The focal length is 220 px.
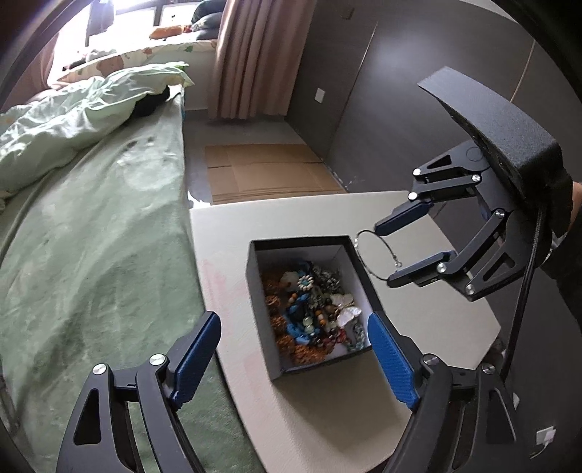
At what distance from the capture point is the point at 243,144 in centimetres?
123.1

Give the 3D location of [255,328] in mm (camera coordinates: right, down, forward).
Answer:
(-35, 71, 203)

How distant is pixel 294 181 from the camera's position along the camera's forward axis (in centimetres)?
109.7

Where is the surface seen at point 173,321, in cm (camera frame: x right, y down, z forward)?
(-11.4, 6.6, 18.6)

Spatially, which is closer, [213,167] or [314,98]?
[213,167]

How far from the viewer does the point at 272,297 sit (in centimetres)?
18.3

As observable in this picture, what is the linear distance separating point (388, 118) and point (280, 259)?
909 mm

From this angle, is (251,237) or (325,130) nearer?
(251,237)

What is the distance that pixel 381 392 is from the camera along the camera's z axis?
185 mm

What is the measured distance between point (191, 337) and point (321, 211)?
0.27 meters

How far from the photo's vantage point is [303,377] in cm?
18.4

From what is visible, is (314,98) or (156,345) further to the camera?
(314,98)

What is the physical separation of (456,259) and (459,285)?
0.060 ft

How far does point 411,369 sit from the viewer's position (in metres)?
0.07

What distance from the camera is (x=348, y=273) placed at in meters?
0.23

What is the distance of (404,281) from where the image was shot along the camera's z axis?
6.35 inches

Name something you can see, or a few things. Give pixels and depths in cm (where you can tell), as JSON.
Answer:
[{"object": "cable", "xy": [524, 291]}, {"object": "black box", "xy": [360, 267], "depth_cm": 20.9}, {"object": "green cover", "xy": [91, 237]}, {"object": "dark wall", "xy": [400, 109], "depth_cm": 69.8}, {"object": "white table", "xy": [255, 226], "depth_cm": 28.0}]

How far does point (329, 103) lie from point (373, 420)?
138.1 cm
